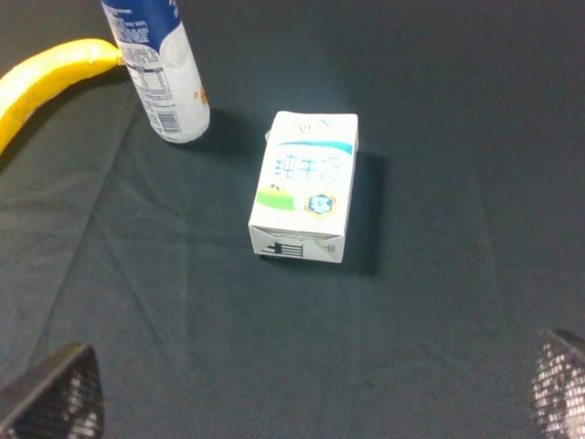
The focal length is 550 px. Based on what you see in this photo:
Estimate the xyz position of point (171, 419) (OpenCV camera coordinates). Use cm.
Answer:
(-7.3, 12.0, 34.0)

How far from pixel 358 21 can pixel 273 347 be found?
348mm

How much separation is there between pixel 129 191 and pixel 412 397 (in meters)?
0.27

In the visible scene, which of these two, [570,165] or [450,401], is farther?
[570,165]

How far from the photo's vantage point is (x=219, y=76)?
20.46 inches

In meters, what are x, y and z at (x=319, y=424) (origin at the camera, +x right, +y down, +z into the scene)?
(0.017, 0.121, 0.332)

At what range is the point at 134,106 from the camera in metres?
0.50

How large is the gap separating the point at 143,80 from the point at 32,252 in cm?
15.4

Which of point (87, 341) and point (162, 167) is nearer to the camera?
point (87, 341)

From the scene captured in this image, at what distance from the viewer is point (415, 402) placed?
33.5 centimetres

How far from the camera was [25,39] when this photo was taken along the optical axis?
1.873 ft

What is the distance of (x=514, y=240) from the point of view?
394mm

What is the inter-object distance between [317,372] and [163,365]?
3.96 inches

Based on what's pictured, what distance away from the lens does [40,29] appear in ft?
1.90

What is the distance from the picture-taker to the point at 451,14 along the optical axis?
0.55 metres

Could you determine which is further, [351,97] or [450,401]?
[351,97]

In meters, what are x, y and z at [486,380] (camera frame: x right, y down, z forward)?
(0.120, 0.096, 0.339)

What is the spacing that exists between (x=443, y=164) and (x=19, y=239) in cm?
33.4

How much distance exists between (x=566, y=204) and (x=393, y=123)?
0.486 feet

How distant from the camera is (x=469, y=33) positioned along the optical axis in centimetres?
52.7

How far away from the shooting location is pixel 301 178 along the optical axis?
0.39 meters
